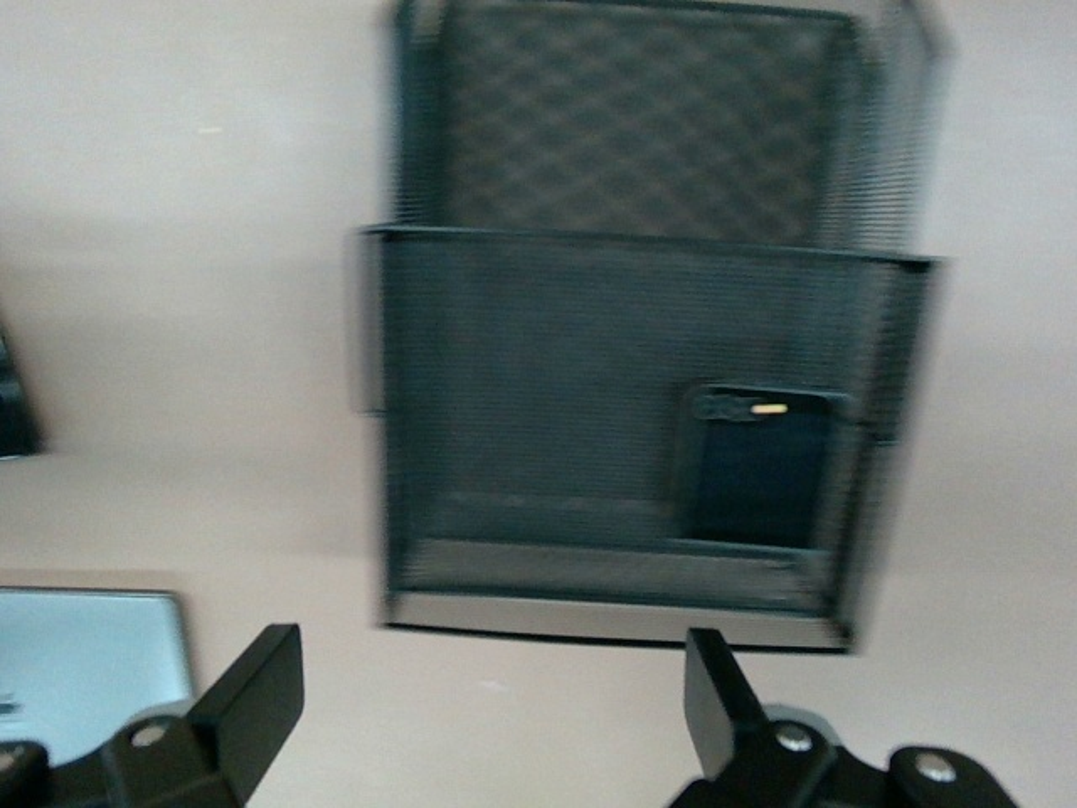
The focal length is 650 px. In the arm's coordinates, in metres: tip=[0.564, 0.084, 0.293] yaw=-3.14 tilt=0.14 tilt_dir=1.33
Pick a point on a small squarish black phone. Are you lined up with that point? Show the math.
Small squarish black phone: at (758, 473)
Spot straight below the gripper: (536, 387)
Offset right in the picture ≈ 0.112 m
Offset up in the picture ≈ -0.011 m
Picture right, in the arm's axes = (cos(yaw), sin(yaw)) = (cos(-3.14), sin(-3.14)) = (-1.000, -0.002)
Picture up, in the arm's axes = (-sin(yaw), cos(yaw)) = (0.002, -1.000)
Move = offset right × picture right + offset up × picture up = 0.112 × (-1.000, -0.002) + (-0.011) × (0.002, -1.000) = (-0.112, 0.011) m
Goal = tip + move = (0.564, 0.084) + (-0.112, 0.011) = (0.452, 0.095) m
Length of the move = √((-0.112)² + 0.011²) = 0.113 m
Lined up (within 0.02 m)? 0.113 ≥ 0.02, so no
